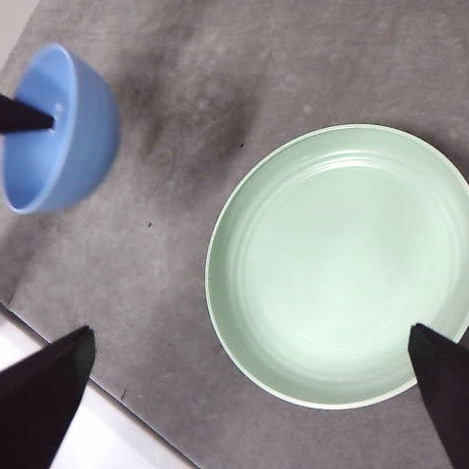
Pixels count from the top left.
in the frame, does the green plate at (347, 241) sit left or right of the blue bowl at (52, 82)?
right
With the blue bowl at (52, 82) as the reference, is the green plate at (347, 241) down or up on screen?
down
